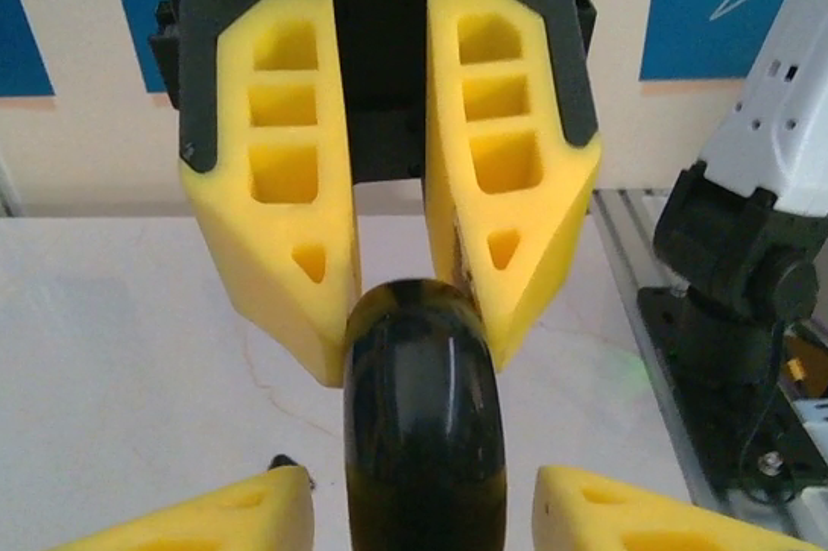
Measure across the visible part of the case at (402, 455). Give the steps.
True size ≈ 2.0 cm
Opposite edges: (346, 459), (503, 448)
Apparent size = √((503 - 346)² + (459 - 448)²) = 157 px
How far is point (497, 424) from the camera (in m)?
0.076
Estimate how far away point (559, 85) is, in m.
0.098
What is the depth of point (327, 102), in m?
0.096
